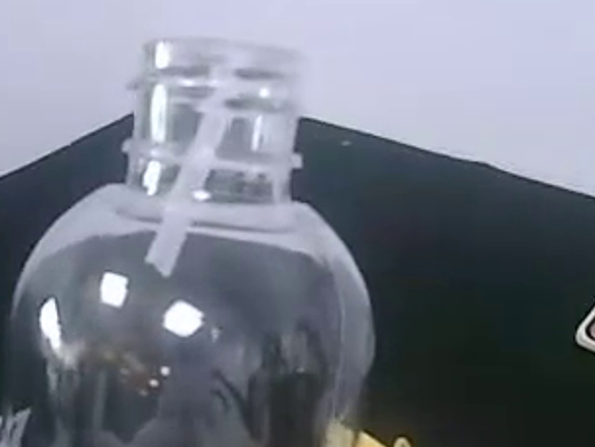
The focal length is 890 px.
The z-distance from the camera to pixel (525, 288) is 602 millimeters.
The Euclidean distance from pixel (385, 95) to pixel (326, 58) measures 58 millimeters.
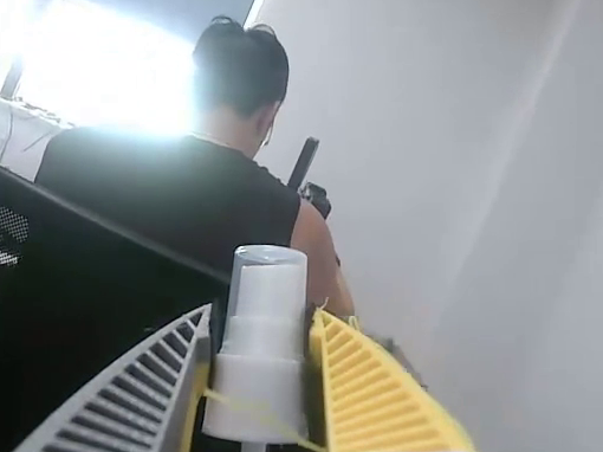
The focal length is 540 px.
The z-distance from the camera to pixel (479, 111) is 1847 millimeters.
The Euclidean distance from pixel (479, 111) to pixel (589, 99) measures 339 millimeters.
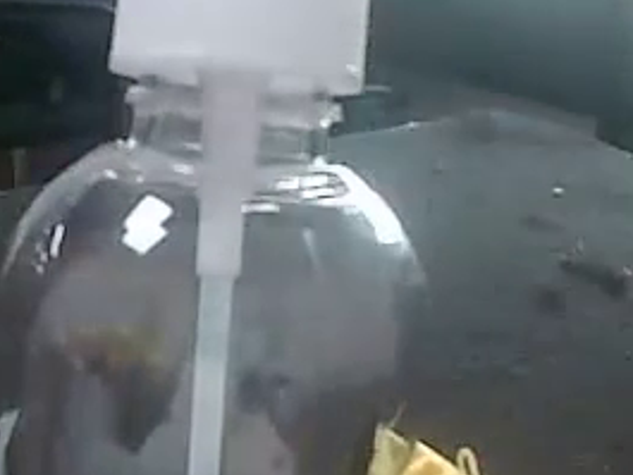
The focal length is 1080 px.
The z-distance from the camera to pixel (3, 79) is 1644 millimeters.
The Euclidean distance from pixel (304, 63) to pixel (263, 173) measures 11 millimeters.
